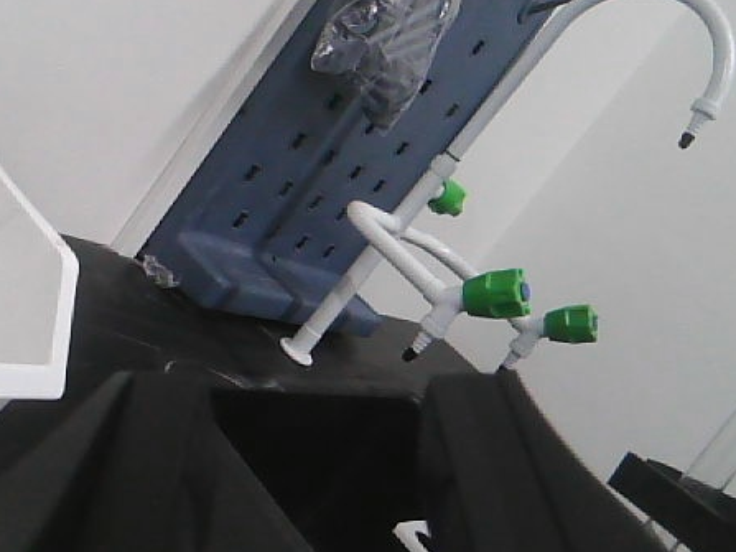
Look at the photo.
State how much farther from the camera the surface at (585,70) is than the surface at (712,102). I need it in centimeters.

62.4

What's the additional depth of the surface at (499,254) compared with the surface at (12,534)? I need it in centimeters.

146.1

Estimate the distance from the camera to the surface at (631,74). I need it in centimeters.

148.2

